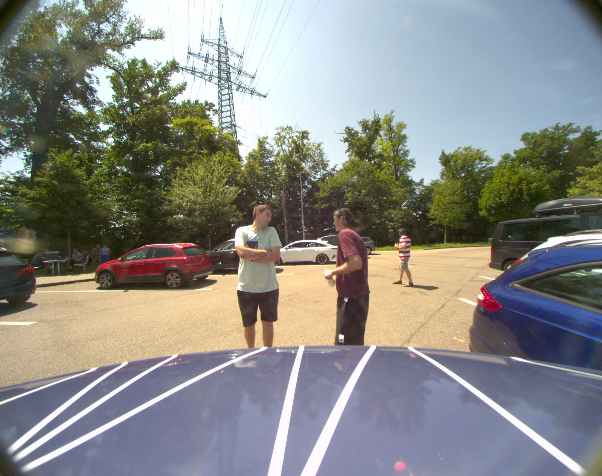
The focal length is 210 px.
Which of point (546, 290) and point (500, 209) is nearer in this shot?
point (546, 290)

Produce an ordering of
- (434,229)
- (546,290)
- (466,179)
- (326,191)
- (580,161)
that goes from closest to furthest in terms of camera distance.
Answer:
(546,290) < (326,191) < (434,229) < (466,179) < (580,161)

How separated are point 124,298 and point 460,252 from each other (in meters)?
22.5

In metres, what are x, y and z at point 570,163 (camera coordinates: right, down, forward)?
(56.21, -16.09, 44.35)

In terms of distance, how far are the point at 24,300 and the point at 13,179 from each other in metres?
23.0

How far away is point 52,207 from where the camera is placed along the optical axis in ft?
36.7

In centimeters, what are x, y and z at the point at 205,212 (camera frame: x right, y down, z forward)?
(-711, -204, 1556)

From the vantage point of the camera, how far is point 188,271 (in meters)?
6.92

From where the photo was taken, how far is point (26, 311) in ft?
18.1

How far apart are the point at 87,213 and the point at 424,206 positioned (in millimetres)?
38888

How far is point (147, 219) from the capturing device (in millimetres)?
19885

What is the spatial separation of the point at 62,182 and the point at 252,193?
1523 cm

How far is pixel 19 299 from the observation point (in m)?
5.21

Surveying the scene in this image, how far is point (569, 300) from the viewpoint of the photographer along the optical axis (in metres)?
1.34

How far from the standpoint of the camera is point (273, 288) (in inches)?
93.2

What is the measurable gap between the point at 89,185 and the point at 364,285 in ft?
55.3

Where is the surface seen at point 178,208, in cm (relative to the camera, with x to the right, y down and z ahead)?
(-923, -238, 1579)

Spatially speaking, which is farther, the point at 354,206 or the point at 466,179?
the point at 466,179

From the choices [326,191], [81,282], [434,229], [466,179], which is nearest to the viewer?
[81,282]

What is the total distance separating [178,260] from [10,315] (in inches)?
149

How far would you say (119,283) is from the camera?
702 centimetres

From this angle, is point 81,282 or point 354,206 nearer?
point 81,282

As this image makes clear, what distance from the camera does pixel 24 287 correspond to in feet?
17.7
